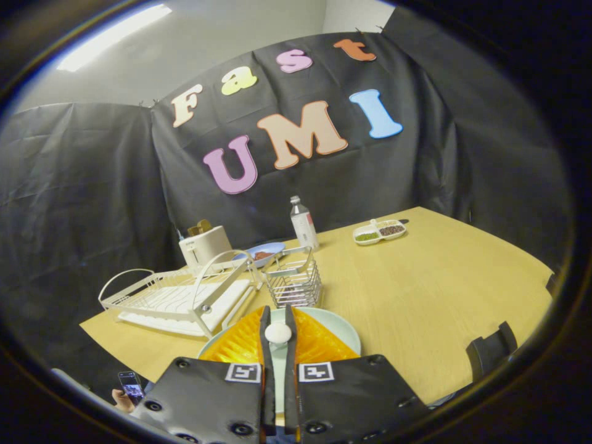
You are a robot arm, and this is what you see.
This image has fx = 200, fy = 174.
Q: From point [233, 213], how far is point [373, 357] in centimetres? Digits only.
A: 101.3
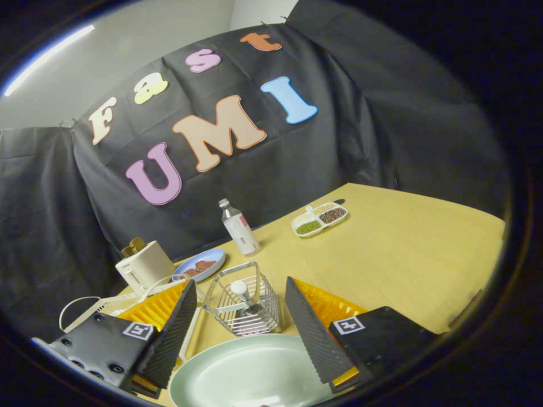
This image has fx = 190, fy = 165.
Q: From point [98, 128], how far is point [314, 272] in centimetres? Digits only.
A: 132.1
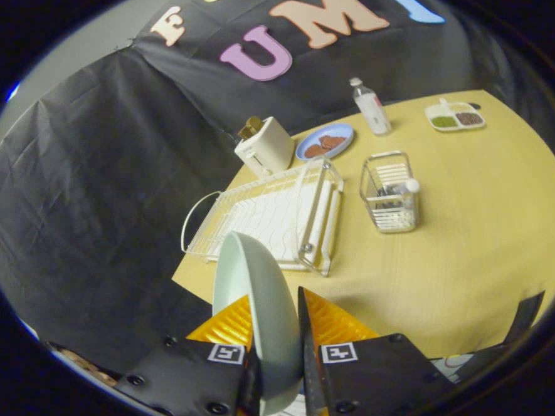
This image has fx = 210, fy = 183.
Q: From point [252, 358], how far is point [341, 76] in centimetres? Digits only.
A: 89.8
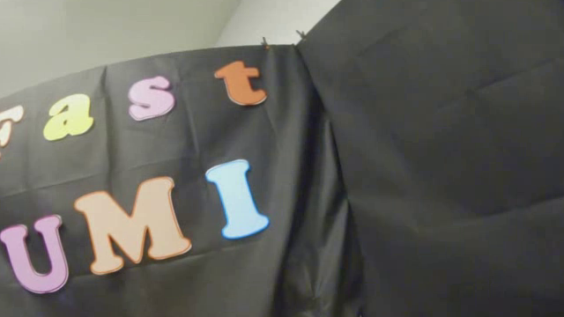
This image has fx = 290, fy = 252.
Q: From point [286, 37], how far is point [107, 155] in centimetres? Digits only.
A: 125.7
